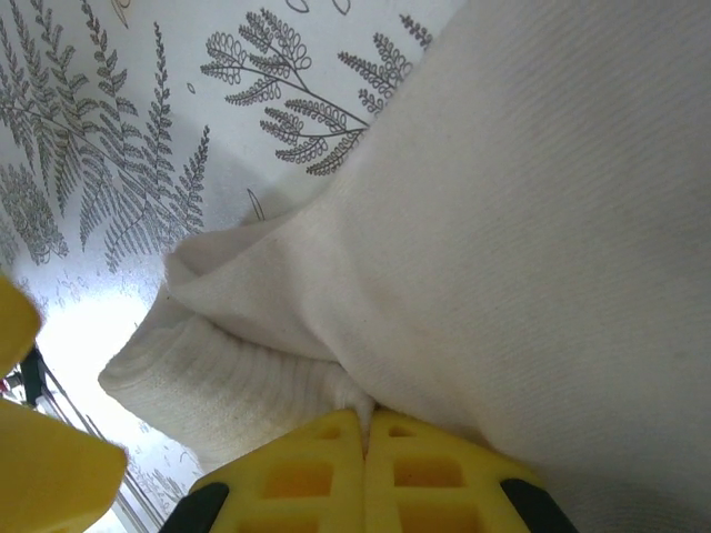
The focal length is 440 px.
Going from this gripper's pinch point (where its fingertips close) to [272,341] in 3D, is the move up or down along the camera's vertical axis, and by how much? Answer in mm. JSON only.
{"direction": "up", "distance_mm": 18}

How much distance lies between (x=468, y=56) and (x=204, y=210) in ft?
0.267

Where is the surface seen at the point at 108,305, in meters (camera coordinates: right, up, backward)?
(-0.106, -0.017, -0.182)

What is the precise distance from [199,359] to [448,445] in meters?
0.055

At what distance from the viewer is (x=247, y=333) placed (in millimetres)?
100

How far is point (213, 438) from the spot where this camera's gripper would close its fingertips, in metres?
0.033

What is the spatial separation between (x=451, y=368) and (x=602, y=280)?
0.030 meters

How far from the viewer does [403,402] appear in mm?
88

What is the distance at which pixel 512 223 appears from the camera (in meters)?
0.065

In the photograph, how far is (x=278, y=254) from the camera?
9.2cm

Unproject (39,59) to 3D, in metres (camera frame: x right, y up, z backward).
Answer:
(-0.112, 0.072, -0.150)

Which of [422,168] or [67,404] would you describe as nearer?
[422,168]

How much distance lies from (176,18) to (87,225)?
103mm

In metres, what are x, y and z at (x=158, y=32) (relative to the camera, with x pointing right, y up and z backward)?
(-0.050, 0.058, -0.106)

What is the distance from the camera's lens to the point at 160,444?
19.7 cm

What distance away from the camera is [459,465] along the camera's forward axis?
0.224ft

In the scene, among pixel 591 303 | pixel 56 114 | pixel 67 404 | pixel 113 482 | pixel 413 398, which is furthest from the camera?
pixel 67 404

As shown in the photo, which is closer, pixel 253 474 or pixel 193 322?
pixel 253 474

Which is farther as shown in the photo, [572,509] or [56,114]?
[56,114]

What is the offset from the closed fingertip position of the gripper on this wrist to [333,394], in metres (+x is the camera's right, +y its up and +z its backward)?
(-0.007, 0.008, 0.000)

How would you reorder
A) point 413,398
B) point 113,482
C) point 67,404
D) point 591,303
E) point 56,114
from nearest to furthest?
point 591,303 < point 413,398 < point 113,482 < point 56,114 < point 67,404

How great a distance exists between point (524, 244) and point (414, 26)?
0.038m

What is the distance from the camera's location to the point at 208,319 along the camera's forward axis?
10.1 centimetres

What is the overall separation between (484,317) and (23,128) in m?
0.203

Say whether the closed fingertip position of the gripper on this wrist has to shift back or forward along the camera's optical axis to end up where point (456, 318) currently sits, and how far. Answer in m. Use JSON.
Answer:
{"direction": "back", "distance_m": 0.019}

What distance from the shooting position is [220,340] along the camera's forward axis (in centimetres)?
9.9

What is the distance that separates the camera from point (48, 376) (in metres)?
0.290
